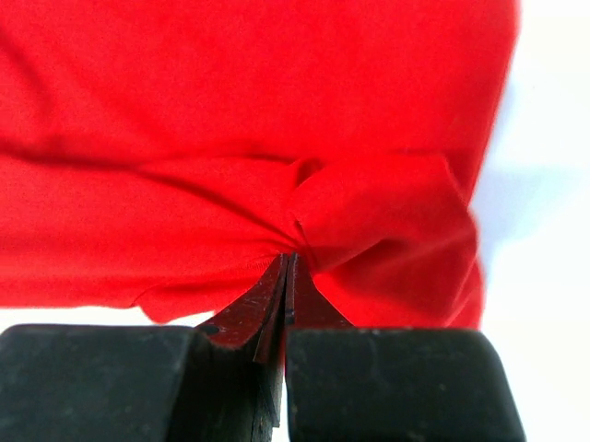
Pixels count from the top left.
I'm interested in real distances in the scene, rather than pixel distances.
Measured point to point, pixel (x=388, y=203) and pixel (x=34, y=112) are 7.0 in apart.
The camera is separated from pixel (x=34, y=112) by 6.9 in.
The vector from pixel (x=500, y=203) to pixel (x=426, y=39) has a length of 3.4 in.
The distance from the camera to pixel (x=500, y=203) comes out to 7.1 in.
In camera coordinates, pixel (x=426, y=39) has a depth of 6.2 in.
